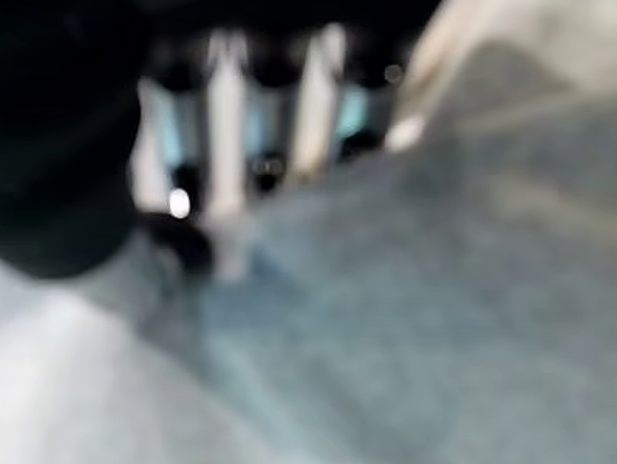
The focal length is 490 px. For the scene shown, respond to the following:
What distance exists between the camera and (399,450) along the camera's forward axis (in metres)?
0.104

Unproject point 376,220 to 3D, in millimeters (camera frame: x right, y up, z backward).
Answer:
(16, 3, -126)

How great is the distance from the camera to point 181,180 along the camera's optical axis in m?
0.131

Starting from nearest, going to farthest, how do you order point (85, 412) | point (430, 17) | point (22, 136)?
point (22, 136)
point (430, 17)
point (85, 412)

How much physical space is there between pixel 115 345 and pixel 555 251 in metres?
0.109

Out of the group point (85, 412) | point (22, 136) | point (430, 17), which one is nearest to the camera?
point (22, 136)

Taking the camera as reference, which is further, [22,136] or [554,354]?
[554,354]

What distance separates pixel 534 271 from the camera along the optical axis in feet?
0.377

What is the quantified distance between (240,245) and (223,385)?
38mm

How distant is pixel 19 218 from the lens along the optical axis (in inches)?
2.79

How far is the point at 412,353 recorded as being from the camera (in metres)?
0.113

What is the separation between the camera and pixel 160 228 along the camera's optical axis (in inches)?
4.85

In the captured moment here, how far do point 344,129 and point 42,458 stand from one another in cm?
11.2

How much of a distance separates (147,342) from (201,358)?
0.054ft

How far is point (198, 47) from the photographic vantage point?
0.312ft

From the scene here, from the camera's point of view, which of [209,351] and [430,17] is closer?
[430,17]

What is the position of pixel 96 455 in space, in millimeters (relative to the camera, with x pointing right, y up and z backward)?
(-52, -55, -112)

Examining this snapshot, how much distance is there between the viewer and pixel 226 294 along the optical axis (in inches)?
5.09

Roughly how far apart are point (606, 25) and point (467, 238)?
6.7cm

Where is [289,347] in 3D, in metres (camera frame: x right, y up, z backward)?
(-0.005, -0.028, -0.119)

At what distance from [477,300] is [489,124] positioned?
45 millimetres

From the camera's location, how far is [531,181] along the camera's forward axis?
0.411 feet
